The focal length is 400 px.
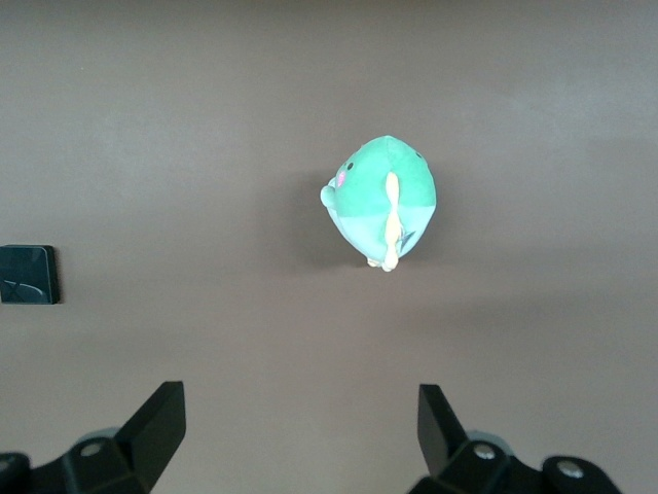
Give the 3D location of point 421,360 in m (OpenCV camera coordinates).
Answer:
(0.130, 0.162, 0.576)

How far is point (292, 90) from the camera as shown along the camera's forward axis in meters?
0.528

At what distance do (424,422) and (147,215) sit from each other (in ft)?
1.687

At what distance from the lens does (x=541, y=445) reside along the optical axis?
59.1 centimetres

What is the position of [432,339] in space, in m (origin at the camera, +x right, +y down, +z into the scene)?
(0.145, 0.130, 0.571)

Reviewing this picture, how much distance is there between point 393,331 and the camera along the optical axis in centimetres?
57.1

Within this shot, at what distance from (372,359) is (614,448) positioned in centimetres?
38.7

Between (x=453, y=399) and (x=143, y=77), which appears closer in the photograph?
(x=143, y=77)

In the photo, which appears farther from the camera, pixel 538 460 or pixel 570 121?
pixel 538 460

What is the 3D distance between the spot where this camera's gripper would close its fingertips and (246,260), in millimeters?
414

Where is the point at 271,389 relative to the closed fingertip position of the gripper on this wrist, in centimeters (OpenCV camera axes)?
(-7.7, 14.8, 42.3)

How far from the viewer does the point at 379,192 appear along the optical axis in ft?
1.225

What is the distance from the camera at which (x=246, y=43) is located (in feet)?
1.706

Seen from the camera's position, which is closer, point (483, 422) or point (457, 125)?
point (457, 125)

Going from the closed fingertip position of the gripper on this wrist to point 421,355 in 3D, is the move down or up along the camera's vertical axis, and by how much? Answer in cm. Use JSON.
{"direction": "down", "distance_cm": 9.5}

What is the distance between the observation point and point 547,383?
578mm

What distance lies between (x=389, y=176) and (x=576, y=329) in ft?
1.313

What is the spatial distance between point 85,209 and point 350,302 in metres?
0.393

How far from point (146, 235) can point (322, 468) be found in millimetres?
434

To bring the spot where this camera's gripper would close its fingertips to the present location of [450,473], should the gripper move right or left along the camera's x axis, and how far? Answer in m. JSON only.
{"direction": "right", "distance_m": 0.041}

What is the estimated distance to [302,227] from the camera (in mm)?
553

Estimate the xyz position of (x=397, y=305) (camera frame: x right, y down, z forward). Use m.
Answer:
(0.093, 0.080, 0.566)

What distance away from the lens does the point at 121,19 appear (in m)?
0.516

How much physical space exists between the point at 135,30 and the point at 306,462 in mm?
657

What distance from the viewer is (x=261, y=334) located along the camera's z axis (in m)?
0.575
